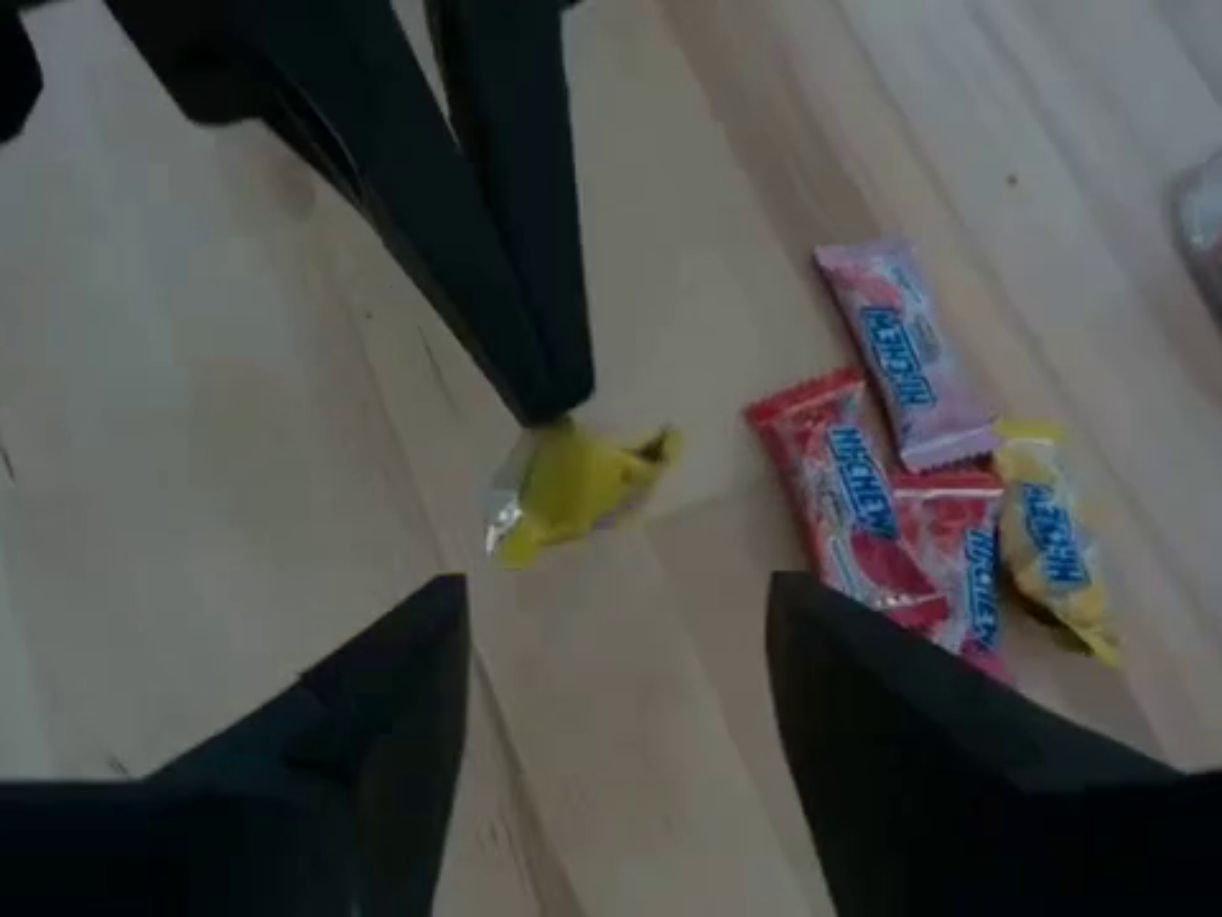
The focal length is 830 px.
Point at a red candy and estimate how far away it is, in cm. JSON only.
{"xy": [810, 421], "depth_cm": 19.3}
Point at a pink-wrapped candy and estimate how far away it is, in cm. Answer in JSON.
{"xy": [940, 419], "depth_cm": 19.7}
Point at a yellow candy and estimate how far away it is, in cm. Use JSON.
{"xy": [1050, 543], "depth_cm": 18.4}
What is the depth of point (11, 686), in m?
0.177
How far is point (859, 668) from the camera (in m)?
0.077
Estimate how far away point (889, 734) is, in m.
0.073
